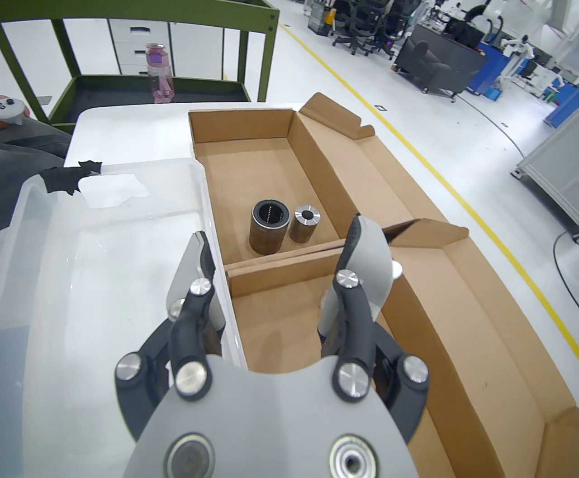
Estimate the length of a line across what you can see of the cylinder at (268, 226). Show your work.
Physical span ≈ 4.8 cm
Edge pixels: (250, 223), (286, 230)
Span in the image = sqrt((286 - 250)^2 + (230 - 223)^2) = 37 px
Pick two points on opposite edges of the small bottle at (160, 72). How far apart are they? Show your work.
Physical span ≈ 7.1 cm
Edge pixels: (148, 74), (170, 71)
Span in the image = sqrt((170 - 148)^2 + (74 - 71)^2) = 22 px
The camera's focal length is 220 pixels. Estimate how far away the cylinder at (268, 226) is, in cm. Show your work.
Depth = focal length * physical span / span in the image = 220 * 4.8 / 37 = 28.5 cm
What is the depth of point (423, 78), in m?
2.85
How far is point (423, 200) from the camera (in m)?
0.47
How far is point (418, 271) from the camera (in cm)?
30.0
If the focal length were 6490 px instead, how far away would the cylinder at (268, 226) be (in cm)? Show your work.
Depth = focal length * physical span / span in the image = 6490 * 4.8 / 37 = 841.9 cm
